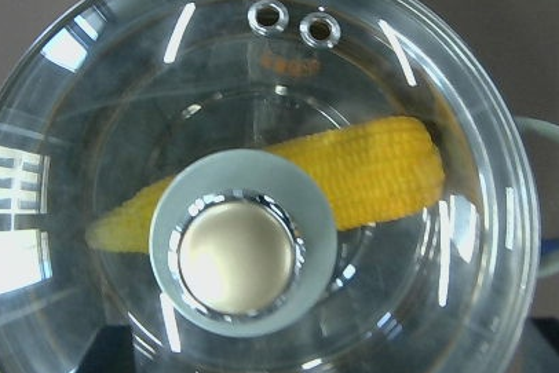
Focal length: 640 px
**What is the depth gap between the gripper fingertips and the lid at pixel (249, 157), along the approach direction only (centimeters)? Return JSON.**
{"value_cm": 7.3}

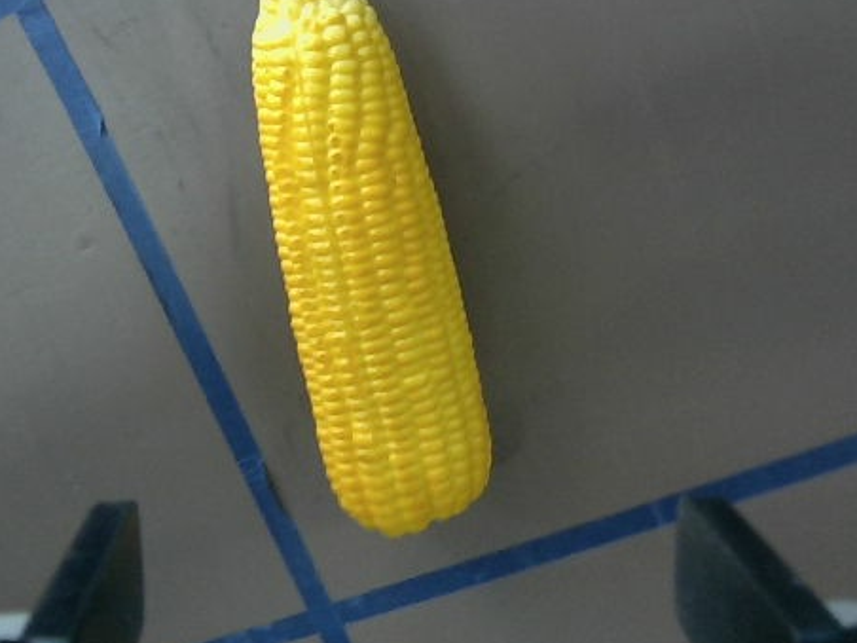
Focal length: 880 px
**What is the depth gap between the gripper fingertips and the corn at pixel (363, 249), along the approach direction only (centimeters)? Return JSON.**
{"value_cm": 8.1}

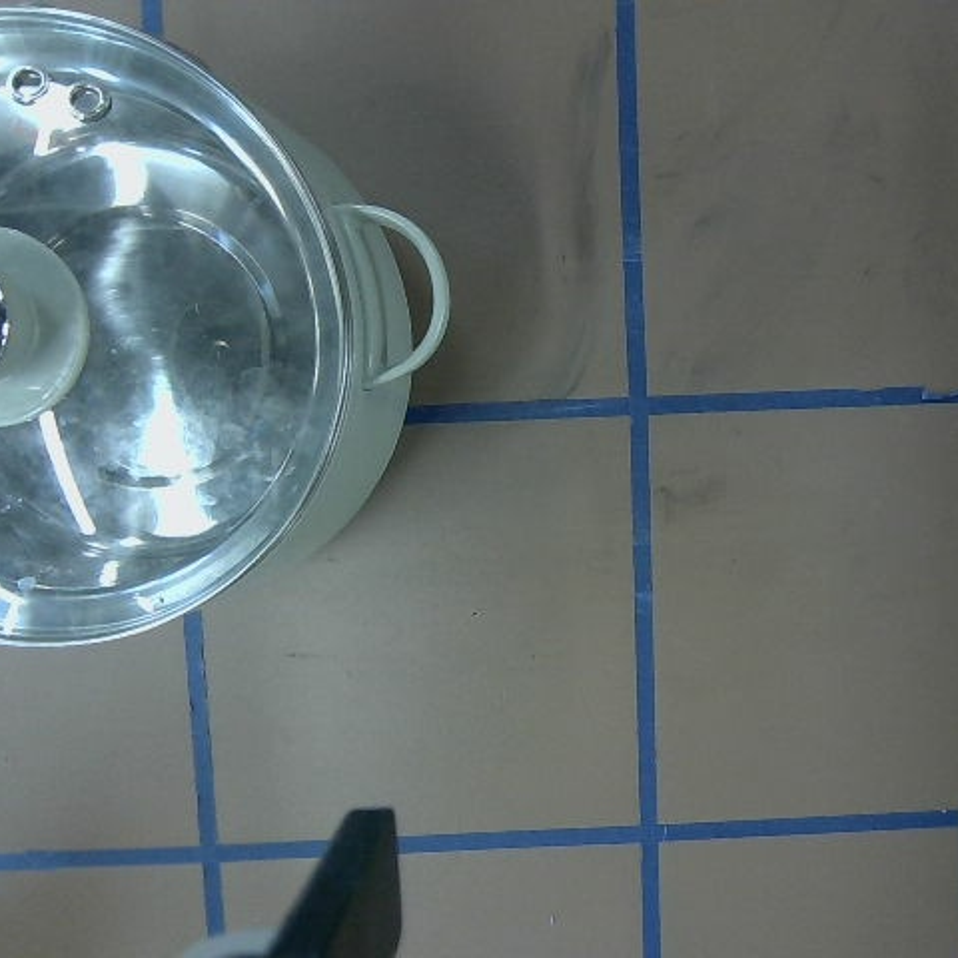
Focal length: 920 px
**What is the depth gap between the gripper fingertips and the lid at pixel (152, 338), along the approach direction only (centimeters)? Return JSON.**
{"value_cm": 22.5}

